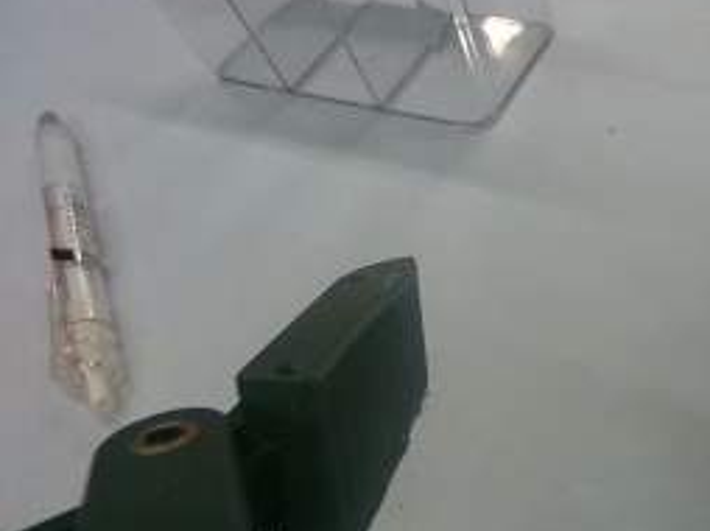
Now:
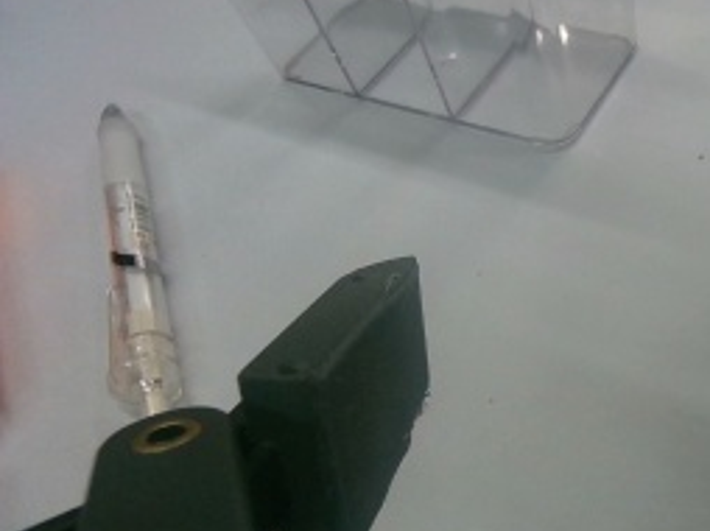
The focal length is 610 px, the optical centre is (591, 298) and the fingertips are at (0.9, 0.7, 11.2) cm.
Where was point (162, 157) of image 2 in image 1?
[100, 159]
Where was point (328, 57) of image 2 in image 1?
[259, 57]
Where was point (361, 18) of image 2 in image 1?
[291, 20]
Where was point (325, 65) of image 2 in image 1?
[257, 65]
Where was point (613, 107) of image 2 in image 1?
[531, 88]
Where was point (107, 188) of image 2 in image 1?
[45, 189]
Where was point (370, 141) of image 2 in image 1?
[303, 134]
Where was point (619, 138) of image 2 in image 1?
[538, 117]
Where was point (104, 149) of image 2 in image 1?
[41, 153]
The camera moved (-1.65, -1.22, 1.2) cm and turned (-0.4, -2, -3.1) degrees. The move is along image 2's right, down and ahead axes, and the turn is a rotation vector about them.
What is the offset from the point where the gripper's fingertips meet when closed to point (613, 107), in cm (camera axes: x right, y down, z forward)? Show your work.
Same point in image 1: (531, 88)
Lens distortion: small
Without the rotation = (531, 88) rotated by (0.4, 2, 3.1) degrees = (564, 81)
Disparity in x = 564 − 613 = -49 px
Pixels from centre = 564 − 591 = -27 px
Depth = (focal length × move right − pixels from centre × move ahead) / disparity = (610 × (-1.65) − (-27) × 1.2) / (-49) = (-1006.5 − (-32.4)) / (-49) = -974.1 / (-49) = 19.9 cm
Right of the camera = (x − centre x) × depth / focal length = (613 − 591) × 19.9 / 610 = 0.7 cm
Down from the camera = (y − centre y) × depth / focal length = (107 − 298) × 19.9 / 610 = -6.2 cm
From the fingertips = (right, down, depth) − fingertips = (0.7, -6.2, 19.9) − (0.9, 0.7, 11.2) = (-0.2, -6.9, 8.7) cm
Between the fingers? no
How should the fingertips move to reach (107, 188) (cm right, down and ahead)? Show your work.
Same point in image 1: (45, 189)
Lens distortion: small
Without the rotation = (45, 189) rotated by (0.4, 2, 3.1) degrees = (88, 160)
Disparity in y = 160 − 188 = -28 px
Pixels from centre = 160 − 298 = -138 px
Depth = (focal length × move down − pixels from centre × move ahead) / disparity = (610 × (-1.22) − (-138) × 1.2) / (-28) = (-744.2 − (-165.6)) / (-28) = -578.6 / (-28) = 20.7 cm
Right of the camera ≈ -16.6 cm
Down from the camera ≈ -3.8 cm
From the fingertips = (right, down, depth) − fingertips = (-16.6, -3.8, 20.7) − (0.9, 0.7, 11.2) = (-17.5, -4.5, 9.5) cm
Between the fingers? no
